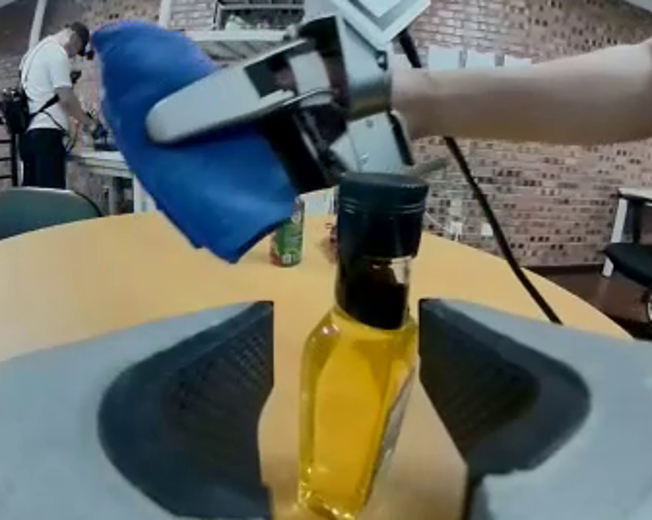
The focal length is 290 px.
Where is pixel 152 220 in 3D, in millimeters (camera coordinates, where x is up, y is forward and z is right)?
(72, 638, -402)

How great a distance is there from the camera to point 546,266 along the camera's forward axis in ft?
6.73

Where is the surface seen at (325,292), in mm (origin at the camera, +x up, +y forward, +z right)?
(-46, 434, -2)

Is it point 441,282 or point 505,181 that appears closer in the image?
point 441,282

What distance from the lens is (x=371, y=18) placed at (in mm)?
126

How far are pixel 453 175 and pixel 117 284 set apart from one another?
1.98 m

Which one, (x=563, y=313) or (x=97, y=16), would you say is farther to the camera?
(x=97, y=16)

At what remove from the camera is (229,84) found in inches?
5.02

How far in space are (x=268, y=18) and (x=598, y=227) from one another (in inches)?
121.70

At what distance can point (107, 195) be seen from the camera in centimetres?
220.4

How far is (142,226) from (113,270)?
21.0cm

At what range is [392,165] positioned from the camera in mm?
172

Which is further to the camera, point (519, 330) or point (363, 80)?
point (363, 80)

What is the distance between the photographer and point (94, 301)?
1.119ft

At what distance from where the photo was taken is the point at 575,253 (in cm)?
198.4

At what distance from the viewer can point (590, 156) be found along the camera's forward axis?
5.434ft

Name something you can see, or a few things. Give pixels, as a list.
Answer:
- small bottle (358,396)

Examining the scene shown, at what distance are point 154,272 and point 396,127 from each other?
0.42m
